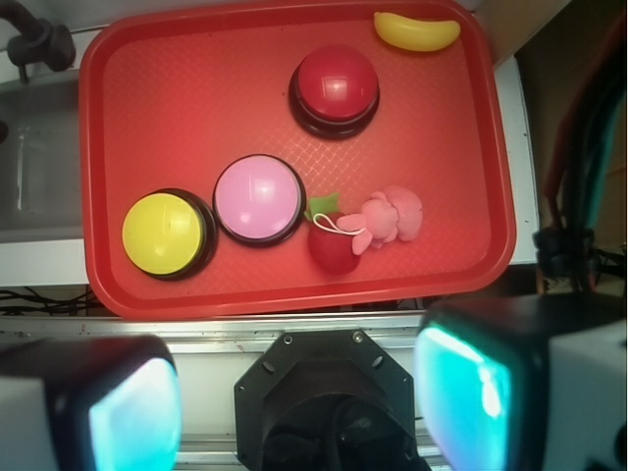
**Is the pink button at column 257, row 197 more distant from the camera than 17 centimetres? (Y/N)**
Y

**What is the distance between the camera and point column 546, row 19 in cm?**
24.8 centimetres

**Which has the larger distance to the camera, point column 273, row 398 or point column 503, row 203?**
point column 503, row 203

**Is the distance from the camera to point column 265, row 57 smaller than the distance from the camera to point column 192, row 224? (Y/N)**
N

